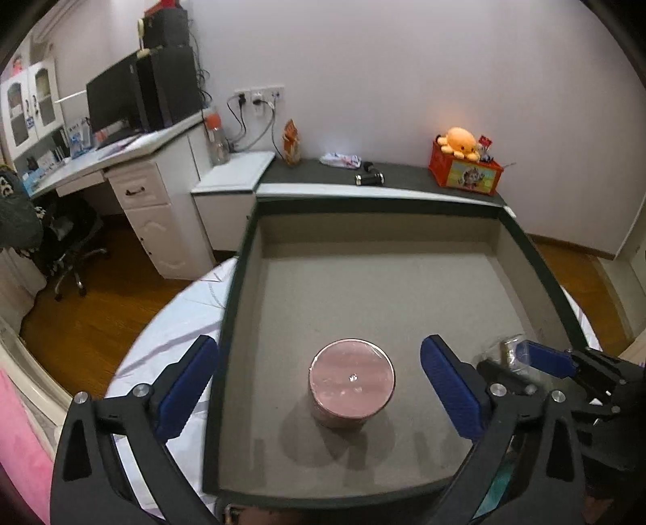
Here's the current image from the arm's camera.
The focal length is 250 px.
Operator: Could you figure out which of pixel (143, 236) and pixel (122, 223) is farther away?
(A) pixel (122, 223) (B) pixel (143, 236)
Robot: (A) pixel (122, 223)
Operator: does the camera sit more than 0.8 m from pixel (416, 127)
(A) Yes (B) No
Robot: (A) Yes
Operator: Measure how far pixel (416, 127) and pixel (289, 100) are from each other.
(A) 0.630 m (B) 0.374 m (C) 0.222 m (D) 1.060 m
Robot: (A) 0.630 m
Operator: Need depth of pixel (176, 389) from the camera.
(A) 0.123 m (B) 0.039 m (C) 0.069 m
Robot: (C) 0.069 m
